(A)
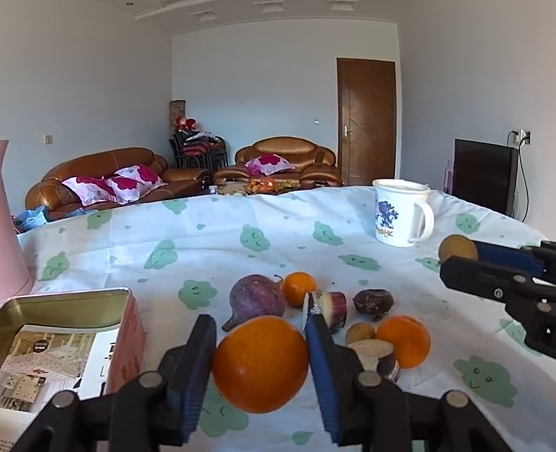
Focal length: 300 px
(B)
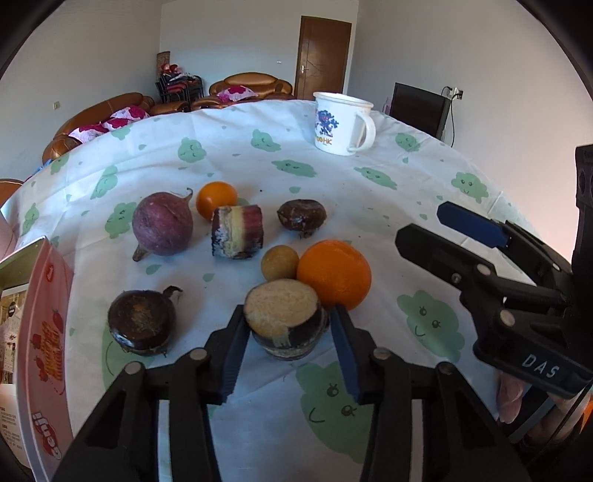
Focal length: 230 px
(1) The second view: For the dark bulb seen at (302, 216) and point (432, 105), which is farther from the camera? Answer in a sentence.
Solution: Point (432, 105) is farther.
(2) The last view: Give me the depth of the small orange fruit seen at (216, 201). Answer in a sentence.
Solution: The depth is 18.1 cm.
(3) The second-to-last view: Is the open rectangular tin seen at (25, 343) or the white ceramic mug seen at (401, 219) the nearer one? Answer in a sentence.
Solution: The open rectangular tin is closer to the camera.
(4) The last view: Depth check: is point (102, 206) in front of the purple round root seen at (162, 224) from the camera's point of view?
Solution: no
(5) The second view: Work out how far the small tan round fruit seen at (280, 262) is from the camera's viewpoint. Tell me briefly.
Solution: Estimated at 14.2 cm.
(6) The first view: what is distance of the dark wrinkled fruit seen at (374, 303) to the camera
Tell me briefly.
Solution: 26.7 cm, roughly.
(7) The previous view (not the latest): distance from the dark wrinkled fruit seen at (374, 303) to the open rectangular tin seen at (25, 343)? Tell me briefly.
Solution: approx 35.1 cm
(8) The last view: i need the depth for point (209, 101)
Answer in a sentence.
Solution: It's about 256.5 cm away.
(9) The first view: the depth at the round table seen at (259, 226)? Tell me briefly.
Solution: 48.9 cm.
